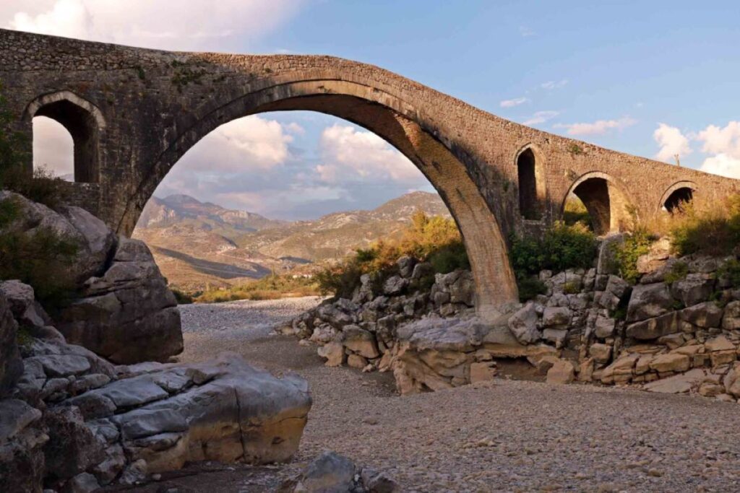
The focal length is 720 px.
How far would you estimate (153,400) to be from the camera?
6.93 metres

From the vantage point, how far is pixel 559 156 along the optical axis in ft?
66.7

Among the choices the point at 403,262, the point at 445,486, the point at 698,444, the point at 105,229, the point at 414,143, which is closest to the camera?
the point at 445,486

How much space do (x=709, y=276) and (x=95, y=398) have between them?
1300cm

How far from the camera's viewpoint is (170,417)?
674 cm

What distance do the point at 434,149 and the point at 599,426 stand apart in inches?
357

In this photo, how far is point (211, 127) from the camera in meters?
13.7

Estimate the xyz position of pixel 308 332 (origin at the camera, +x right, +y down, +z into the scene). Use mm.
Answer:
(-2103, 2926, 24609)

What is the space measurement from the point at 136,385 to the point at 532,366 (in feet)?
38.7

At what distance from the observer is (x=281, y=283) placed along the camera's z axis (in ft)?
165

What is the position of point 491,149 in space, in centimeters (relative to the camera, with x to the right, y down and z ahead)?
(315, -253, 1872)

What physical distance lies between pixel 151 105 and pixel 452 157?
302 inches

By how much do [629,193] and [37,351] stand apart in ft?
60.6

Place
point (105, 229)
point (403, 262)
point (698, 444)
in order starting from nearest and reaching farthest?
point (698, 444) → point (105, 229) → point (403, 262)

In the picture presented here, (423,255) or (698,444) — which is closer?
(698,444)

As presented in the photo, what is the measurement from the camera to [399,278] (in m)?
21.7

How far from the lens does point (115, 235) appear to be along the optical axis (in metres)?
11.2

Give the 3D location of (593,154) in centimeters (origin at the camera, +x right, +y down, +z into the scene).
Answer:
(648, -268, 2094)

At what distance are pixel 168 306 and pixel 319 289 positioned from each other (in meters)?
17.0

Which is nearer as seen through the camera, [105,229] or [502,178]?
[105,229]

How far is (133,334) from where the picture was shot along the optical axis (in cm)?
1012

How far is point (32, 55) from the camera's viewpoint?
11891 millimetres
